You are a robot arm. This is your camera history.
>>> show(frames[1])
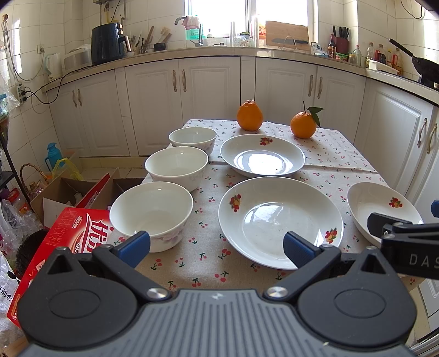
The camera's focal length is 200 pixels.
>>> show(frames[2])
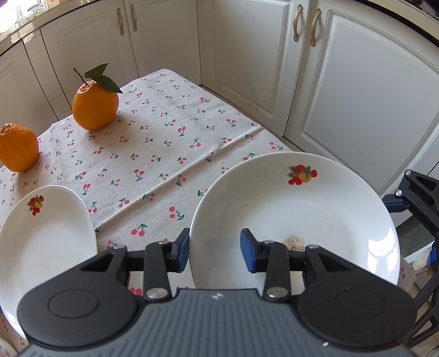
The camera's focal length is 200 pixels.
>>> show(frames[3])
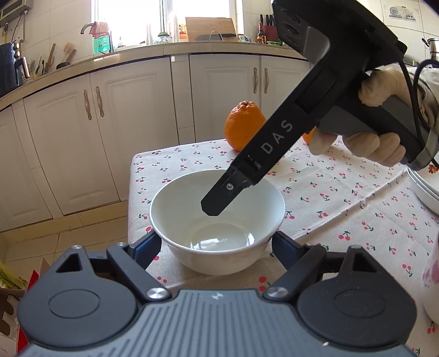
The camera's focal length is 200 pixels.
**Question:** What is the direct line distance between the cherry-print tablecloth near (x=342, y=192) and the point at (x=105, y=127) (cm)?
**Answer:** 92.6

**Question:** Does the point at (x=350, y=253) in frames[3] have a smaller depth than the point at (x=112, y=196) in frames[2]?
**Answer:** yes

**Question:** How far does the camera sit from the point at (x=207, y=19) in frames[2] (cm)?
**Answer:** 77.4

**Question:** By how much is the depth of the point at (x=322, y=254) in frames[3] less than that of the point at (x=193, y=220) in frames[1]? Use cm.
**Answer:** 22.1

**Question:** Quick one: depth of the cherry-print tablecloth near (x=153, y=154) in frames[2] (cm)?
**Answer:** 25.4

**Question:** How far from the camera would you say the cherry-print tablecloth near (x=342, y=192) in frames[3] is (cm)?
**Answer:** 25.5

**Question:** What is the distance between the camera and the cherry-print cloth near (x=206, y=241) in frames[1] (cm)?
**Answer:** 27.1

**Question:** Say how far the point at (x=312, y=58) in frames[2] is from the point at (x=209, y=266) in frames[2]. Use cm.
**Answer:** 71.4

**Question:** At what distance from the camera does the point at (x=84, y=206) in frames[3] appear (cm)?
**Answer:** 94.5

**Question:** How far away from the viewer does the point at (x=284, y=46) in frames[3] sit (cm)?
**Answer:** 115.7

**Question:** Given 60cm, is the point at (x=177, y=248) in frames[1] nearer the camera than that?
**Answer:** yes

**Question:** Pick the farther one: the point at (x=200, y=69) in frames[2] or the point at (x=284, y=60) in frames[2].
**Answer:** point at (x=200, y=69) in frames[2]

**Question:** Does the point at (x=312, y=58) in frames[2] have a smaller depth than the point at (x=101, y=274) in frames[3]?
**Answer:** no

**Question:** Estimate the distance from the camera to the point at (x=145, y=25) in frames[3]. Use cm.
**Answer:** 94.5

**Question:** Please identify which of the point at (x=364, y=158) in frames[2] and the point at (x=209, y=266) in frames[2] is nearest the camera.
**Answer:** point at (x=209, y=266) in frames[2]

